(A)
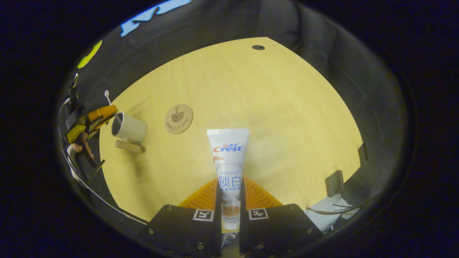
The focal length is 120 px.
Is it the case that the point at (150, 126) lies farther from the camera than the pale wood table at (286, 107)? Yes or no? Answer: Yes.
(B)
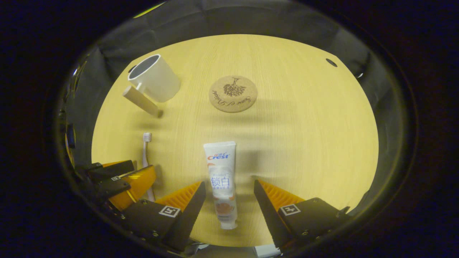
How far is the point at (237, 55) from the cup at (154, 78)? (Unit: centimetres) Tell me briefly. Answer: Looks like 23.4 cm.
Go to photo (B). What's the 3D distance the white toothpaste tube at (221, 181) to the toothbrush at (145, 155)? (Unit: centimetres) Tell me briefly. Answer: Roughly 17.4 cm in a straight line.
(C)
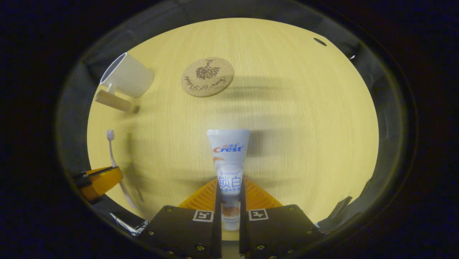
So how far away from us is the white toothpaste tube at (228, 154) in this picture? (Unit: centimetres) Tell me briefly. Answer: It's roughly 11.7 cm from the lens.
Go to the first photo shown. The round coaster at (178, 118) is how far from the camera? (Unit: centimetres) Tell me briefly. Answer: Looks like 30.5 cm.
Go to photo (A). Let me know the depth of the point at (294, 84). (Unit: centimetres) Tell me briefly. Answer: Estimated at 28.6 cm.
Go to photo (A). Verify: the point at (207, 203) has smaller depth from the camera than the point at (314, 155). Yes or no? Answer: Yes.
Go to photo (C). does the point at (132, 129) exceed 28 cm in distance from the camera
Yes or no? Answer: No.
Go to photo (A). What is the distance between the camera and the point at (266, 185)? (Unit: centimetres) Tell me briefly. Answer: Roughly 22.8 cm from the viewpoint.
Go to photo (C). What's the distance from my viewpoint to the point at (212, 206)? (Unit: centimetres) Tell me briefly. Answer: The point at (212, 206) sits about 8.1 cm away.
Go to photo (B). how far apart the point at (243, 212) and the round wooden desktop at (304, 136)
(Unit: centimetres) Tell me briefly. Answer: 19.0 cm or so.
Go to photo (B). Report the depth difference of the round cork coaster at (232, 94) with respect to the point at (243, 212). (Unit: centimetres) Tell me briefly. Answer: Something like 6.0 cm.
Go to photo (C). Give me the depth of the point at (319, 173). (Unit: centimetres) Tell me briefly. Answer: Close to 14.4 cm.
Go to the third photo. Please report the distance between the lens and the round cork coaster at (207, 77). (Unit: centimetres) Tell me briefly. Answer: Roughly 17.5 cm.
